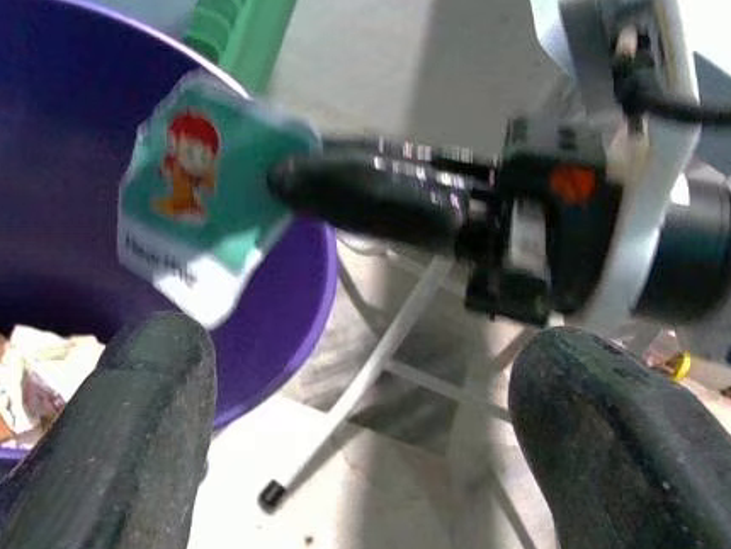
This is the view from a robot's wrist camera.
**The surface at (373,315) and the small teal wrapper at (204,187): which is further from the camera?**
Looks like the surface at (373,315).

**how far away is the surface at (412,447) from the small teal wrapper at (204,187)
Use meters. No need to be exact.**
Estimated: 0.83 meters.

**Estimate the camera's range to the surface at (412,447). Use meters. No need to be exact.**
1.03 meters, roughly.

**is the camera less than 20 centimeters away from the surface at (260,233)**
no

